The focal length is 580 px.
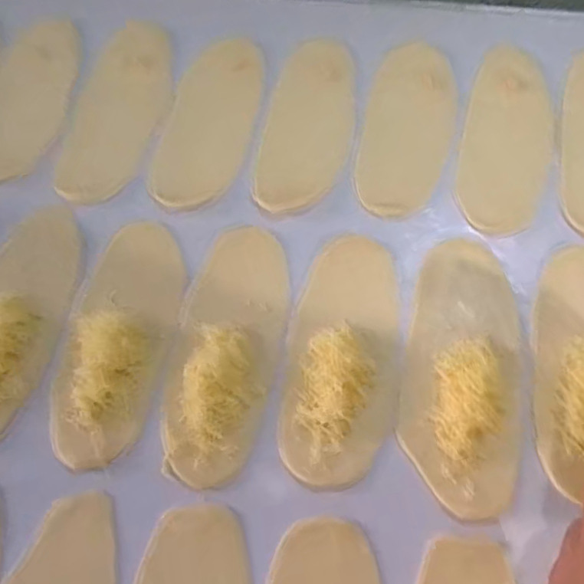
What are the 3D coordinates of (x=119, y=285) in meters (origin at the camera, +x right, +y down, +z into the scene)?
(-0.153, -0.006, 0.513)

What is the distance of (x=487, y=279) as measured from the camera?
513mm

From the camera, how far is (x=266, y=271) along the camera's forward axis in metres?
0.52

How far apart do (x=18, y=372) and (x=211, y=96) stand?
32.2 cm

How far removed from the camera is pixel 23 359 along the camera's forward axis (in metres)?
0.48

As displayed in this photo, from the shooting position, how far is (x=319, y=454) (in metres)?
0.45

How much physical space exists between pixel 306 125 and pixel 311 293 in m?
0.19

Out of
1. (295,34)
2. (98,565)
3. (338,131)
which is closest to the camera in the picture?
(98,565)

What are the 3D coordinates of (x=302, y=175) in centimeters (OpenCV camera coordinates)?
(1.0, -11.5, 56.9)

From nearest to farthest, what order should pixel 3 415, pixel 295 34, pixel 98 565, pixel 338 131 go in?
1. pixel 98 565
2. pixel 3 415
3. pixel 338 131
4. pixel 295 34

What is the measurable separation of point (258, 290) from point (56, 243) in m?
0.19

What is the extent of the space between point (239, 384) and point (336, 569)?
15.7 cm

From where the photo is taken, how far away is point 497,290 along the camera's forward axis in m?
0.51

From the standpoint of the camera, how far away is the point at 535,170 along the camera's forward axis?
574 mm

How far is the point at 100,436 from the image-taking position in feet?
1.53

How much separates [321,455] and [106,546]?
0.577 ft

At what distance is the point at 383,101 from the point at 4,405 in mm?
455

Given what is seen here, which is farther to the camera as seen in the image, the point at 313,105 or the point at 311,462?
the point at 313,105

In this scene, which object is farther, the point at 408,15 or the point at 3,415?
the point at 408,15

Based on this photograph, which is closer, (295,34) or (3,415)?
(3,415)

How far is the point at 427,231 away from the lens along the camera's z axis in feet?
1.76

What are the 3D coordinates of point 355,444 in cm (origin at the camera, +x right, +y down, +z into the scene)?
(5.0, 12.1, 46.0)

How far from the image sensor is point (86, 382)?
478 millimetres
